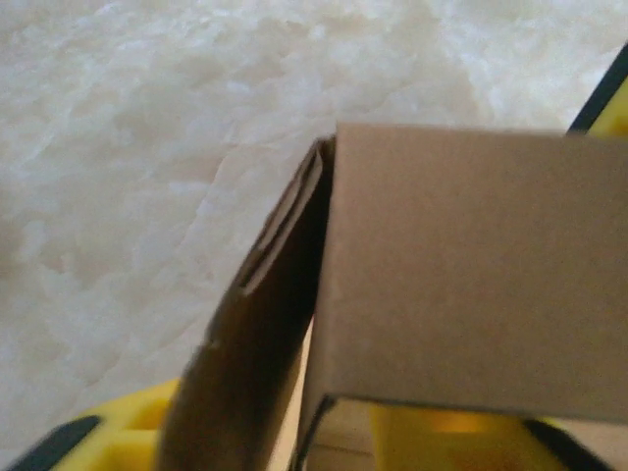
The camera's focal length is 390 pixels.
Depth to pixel 544,115, please. No need to be exact.
Answer:
Its depth is about 0.25 metres.
Does pixel 356,81 fall at a range of less than 0.5 metres from the camera? Write 1 for yes and 0 for no.
Answer:
1
Give me the direct distance from pixel 356,81 to pixel 267,113. No need to be exact.
Answer:
I get 0.07 metres.
How far from pixel 128,131 is pixel 168,336? No need to be exact.
Answer:
It comes to 0.14 metres.
Going by depth from the camera, is pixel 83,244 the nearer one relative to pixel 267,113? Write 1 for yes and 0 for no.
Answer:
1
Give me the depth of pixel 168,336. No need to be exact.
Answer:
It's about 0.19 metres away.
